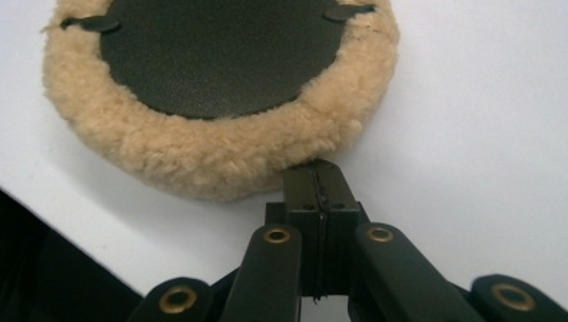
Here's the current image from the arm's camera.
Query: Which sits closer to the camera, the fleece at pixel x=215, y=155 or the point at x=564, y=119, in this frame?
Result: Comparing how far the fleece at pixel x=215, y=155 and the point at x=564, y=119 are from the camera, the nearer is the fleece at pixel x=215, y=155.
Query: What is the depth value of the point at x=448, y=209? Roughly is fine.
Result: The distance between the lens and the point at x=448, y=209 is 118mm.
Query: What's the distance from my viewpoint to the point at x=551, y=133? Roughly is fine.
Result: Measured from the camera, the point at x=551, y=133 is 137mm away.
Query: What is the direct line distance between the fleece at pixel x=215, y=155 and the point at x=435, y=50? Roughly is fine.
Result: As the crow flies, the fleece at pixel x=215, y=155 to the point at x=435, y=50 is 125mm.
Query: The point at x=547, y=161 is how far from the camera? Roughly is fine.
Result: The range from the camera to the point at x=547, y=161 is 130mm.
